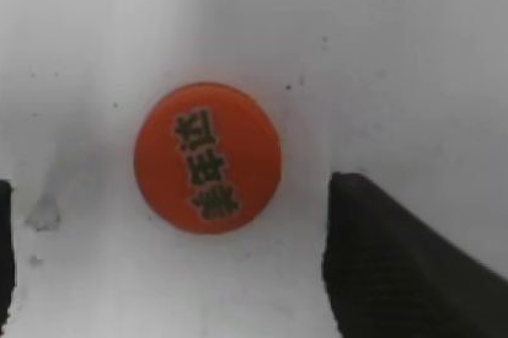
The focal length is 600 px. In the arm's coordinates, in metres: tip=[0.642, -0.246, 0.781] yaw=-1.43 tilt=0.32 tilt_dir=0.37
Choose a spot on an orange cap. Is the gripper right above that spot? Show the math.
Orange cap: pixel (208, 157)
Where the gripper would land: (171, 225)
Gap right in the image ≈ 0.007 m
Gap up in the image ≈ 0.015 m
Image right, in the arm's axes = (cos(yaw), sin(yaw)) = (cos(-1.43), sin(-1.43)) = (0.140, -0.990)
Image up, in the arm's axes = (-sin(yaw), cos(yaw)) = (0.990, 0.140)
Move = gap right * image right + gap up * image up = 0.007 * (0.140, -0.990) + 0.015 * (0.990, 0.140) = (0.016, -0.005) m
Goal = tip + move = (0.642, -0.246) + (0.016, -0.005) = (0.658, -0.251) m
Length of the move = sqrt(0.016^2 + (-0.005)^2) = 0.017 m
Lined up (within 0.02 m)? 0.017 < 0.02, so yes
